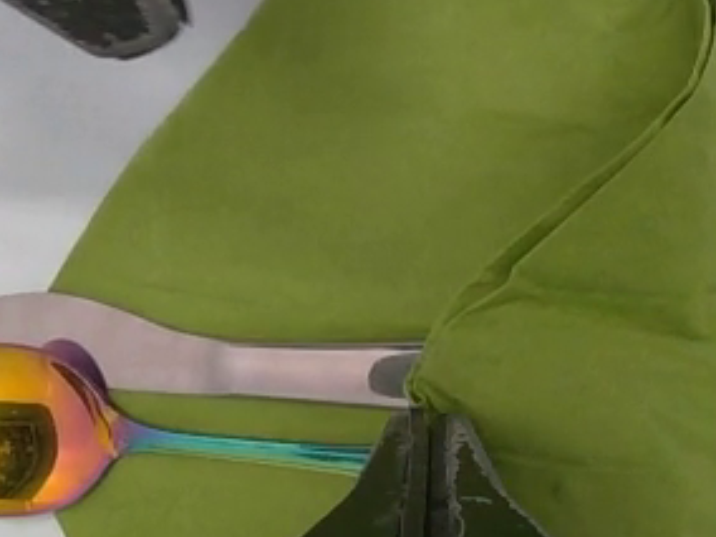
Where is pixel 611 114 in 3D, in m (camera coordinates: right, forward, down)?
(0.047, 0.180, -0.028)

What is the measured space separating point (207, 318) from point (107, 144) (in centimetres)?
5.2

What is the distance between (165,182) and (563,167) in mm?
94

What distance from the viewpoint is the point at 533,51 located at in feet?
0.61

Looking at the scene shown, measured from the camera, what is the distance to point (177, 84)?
0.764 feet

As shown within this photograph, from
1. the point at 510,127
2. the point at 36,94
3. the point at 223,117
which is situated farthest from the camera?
the point at 36,94

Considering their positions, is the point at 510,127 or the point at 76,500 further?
the point at 76,500

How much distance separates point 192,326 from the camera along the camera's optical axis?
22.6 cm

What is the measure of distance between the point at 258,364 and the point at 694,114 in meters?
0.10

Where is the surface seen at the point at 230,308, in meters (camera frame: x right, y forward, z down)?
(-0.028, 0.220, 0.009)

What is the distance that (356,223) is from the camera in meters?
0.20

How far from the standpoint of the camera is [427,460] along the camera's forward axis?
12.4 centimetres

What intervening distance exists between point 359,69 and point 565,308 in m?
0.07

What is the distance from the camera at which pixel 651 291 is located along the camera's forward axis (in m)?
0.17

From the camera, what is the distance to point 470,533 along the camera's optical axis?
96mm

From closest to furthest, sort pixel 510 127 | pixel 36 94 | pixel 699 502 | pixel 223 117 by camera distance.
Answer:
pixel 699 502 < pixel 510 127 < pixel 223 117 < pixel 36 94

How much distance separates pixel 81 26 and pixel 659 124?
10.2cm

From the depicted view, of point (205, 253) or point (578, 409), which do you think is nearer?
point (578, 409)

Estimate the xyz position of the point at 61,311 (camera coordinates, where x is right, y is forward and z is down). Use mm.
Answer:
(-72, 247, 11)

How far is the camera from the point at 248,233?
0.718 feet

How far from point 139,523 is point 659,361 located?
0.13 m

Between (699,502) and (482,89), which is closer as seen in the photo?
(699,502)

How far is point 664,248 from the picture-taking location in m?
0.17
